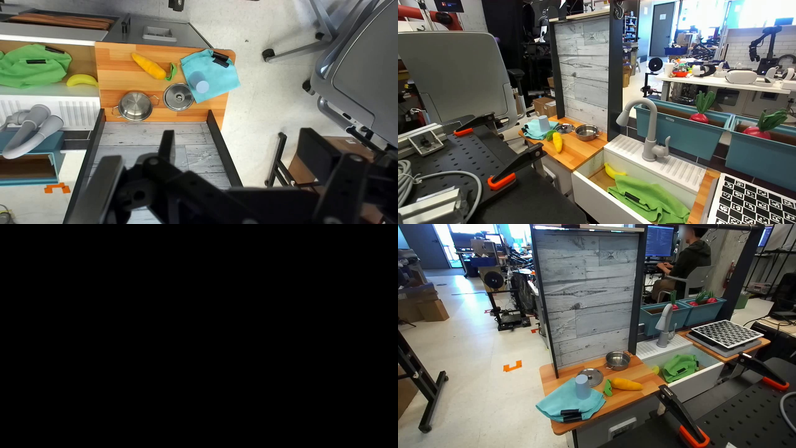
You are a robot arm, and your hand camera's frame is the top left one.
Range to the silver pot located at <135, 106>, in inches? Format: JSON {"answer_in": 27.6}
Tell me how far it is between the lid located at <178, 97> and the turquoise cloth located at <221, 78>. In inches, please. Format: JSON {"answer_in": 5.9}
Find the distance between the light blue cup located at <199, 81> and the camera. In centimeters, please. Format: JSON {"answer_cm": 61.5}
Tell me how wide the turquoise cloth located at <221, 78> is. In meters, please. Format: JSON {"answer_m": 0.144}
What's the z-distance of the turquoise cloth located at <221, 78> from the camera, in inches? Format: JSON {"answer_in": 25.7}
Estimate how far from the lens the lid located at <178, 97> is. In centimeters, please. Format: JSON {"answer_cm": 70.8}
